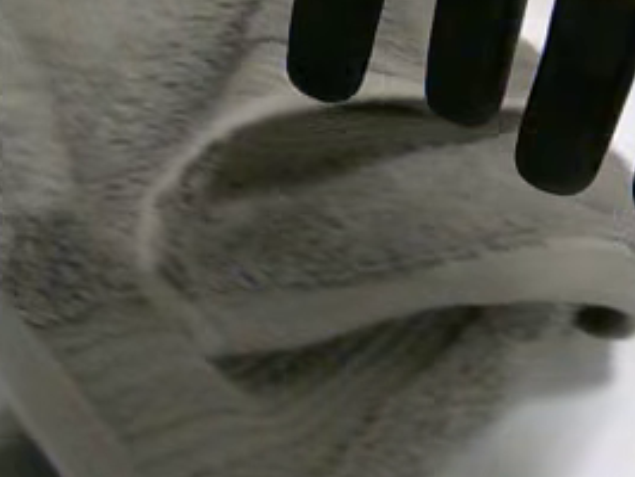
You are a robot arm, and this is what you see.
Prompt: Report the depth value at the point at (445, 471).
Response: Roughly 19.3 centimeters

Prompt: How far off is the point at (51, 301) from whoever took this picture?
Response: Roughly 17.8 centimeters

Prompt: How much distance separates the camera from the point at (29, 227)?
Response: Roughly 19.0 centimeters

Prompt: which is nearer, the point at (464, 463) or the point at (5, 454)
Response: The point at (5, 454)

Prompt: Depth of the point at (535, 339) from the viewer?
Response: Roughly 23.7 centimeters

